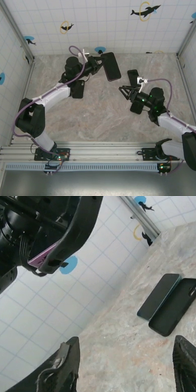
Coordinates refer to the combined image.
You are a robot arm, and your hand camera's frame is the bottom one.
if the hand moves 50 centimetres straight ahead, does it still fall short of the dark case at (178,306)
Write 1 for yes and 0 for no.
0

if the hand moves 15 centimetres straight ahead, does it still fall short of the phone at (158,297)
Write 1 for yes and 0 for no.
1

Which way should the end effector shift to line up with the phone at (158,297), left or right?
Right.

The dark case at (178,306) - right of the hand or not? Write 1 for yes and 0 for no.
1

